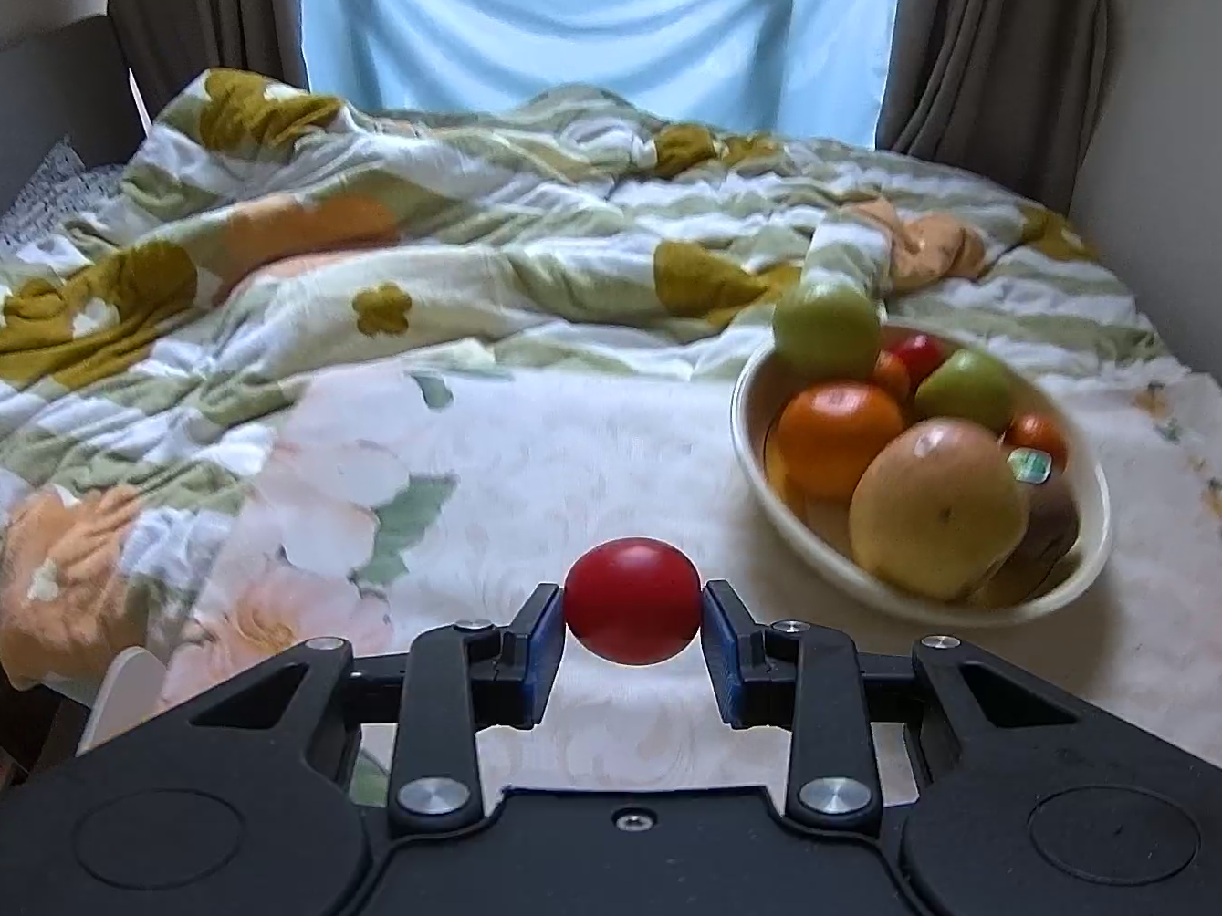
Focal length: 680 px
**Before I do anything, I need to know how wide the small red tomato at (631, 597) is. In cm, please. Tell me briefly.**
The small red tomato at (631, 597) is roughly 2.8 centimeters across.

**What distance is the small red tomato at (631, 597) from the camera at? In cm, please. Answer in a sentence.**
The small red tomato at (631, 597) appears at a camera distance of 13.4 centimeters.

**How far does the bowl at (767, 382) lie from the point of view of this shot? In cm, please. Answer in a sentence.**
The range from the camera to the bowl at (767, 382) is 31.5 centimeters.

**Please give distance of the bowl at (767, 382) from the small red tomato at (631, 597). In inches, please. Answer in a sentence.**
The segment joining the bowl at (767, 382) and the small red tomato at (631, 597) has a length of 7.9 inches.

